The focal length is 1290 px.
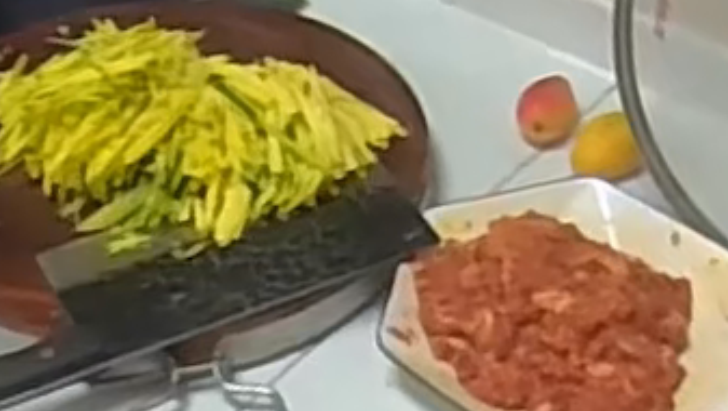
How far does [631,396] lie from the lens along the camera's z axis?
2.117ft

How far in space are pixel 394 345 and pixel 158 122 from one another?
190 mm

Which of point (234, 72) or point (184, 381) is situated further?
point (234, 72)

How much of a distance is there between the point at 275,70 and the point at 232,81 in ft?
0.10

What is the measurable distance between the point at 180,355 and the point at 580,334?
0.683 feet

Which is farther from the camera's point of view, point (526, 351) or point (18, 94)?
point (18, 94)

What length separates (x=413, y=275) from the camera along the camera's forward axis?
71.4 centimetres

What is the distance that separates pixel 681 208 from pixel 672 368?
0.12 meters

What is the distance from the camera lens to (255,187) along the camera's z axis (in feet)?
2.43

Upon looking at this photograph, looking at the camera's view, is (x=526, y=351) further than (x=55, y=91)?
No

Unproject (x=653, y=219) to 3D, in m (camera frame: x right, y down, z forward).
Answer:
(0.168, 0.008, 0.749)

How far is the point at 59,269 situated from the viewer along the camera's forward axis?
71.0 cm

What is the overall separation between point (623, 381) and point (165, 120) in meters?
0.30

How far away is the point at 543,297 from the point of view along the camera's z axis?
68.9 cm

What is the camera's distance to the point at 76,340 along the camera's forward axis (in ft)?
2.16

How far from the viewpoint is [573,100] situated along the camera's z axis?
34.34 inches

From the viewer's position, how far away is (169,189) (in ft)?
2.43

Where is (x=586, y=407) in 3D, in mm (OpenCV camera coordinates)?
(111, 101, 648)

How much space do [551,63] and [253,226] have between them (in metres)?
0.30

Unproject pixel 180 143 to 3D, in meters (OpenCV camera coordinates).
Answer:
(-0.106, -0.036, 0.746)

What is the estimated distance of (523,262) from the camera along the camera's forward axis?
0.71 metres
